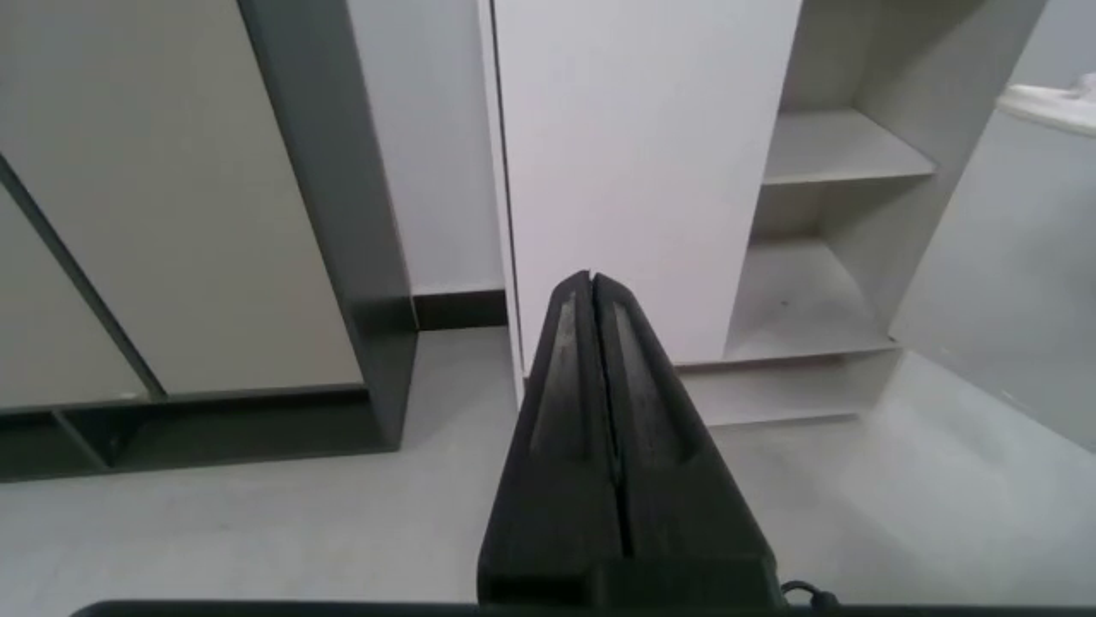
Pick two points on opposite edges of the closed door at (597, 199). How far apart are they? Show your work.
Real span: about 26.6 cm
Opposite edges: (497, 199), (756, 199)
Apparent span = 756 - 497 = 259 px
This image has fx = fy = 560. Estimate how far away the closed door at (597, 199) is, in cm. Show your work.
Distance from the camera = focal length * real span / apparent span = 560 * 26.6 / 259 = 57.5 cm
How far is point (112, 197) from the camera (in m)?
0.526
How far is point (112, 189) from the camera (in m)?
0.521
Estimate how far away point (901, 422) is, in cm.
81.6
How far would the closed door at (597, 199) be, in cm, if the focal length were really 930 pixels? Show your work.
Distance from the camera = focal length * real span / apparent span = 930 * 26.6 / 259 = 95.5 cm
